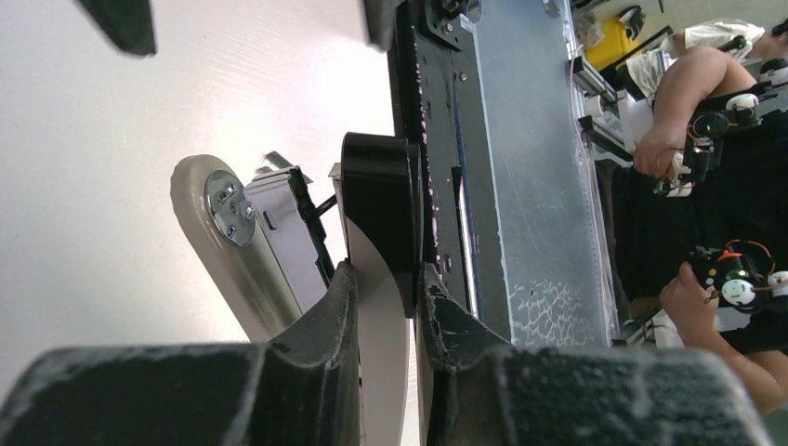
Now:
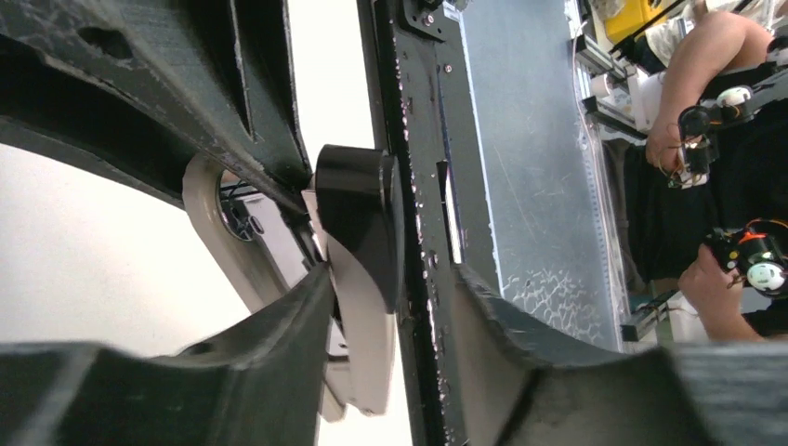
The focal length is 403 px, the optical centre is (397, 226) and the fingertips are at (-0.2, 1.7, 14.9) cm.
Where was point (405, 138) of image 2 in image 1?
[424, 141]
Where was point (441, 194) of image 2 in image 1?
[455, 199]
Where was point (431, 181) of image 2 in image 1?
[446, 185]
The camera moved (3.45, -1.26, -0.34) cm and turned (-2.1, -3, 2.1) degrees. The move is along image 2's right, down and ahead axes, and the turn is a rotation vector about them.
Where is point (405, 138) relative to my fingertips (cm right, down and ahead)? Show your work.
Match in image 1: (424, 141)
Lens distortion: small
Corrected for the turn = (424, 141) rotated by (2.1, 3, -2.1) degrees = (442, 124)
Disparity in x = 442 - 405 = 37 px
Pixels from centre = 442 - 397 = 45 px
Depth = (focal length * move right - pixels from centre * move ahead) / disparity = (403 * 3.45 - 45 * (-0.34)) / 37 = (1390.35 - (-15.3)) / 37 = 1405.65 / 37 = 38.0 cm
Right of the camera = (x - centre x) * depth / focal length = (405 - 397) * 38.0 / 403 = 0.8 cm
Down from the camera = (y - centre y) * depth / focal length = (138 - 226) * 38.0 / 403 = -8.3 cm
From the fingertips = (right, down, depth) - fingertips = (0.8, -8.3, 38.0) - (-0.2, 1.7, 14.9) = (1.0, -10.0, 23.1) cm
Would closing now pinch that exact spot? no
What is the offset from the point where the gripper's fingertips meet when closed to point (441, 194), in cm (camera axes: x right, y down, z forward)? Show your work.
Match in image 1: (455, 199)
Lens distortion: small
Corrected for the turn = (455, 199) rotated by (2.1, 3, -2.1) degrees = (476, 181)
Disparity in x = 476 - 441 = 35 px
Pixels from centre = 476 - 397 = 79 px
Depth = (focal length * move right - pixels from centre * move ahead) / disparity = (403 * 3.45 - 79 * (-0.34)) / 35 = (1390.35 - (-26.86)) / 35 = 1417.21 / 35 = 40.5 cm
Right of the camera = (x - centre x) * depth / focal length = (441 - 397) * 40.5 / 403 = 4.4 cm
Down from the camera = (y - centre y) * depth / focal length = (194 - 226) * 40.5 / 403 = -3.2 cm
From the fingertips = (right, down, depth) - fingertips = (4.4, -3.2, 40.5) - (-0.2, 1.7, 14.9) = (4.6, -4.9, 25.6) cm
Would closing now pinch that exact spot? no
